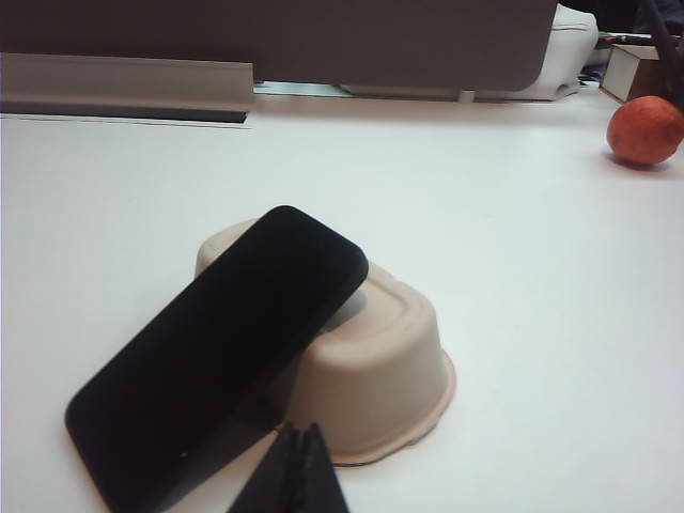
If the gripper were to line up with the phone, would it shift left or right?
left
Looking down the gripper's axis, how far ahead of the tips is the upturned cream dish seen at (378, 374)? Roughly is fine.
11 centimetres
If the end effector travels 5 centimetres straight along where it's pointed, does it stop short of the phone? True or false?
true
How far left or right should I steer the arm to line up with the upturned cream dish? Roughly is fine.
right: 2 centimetres
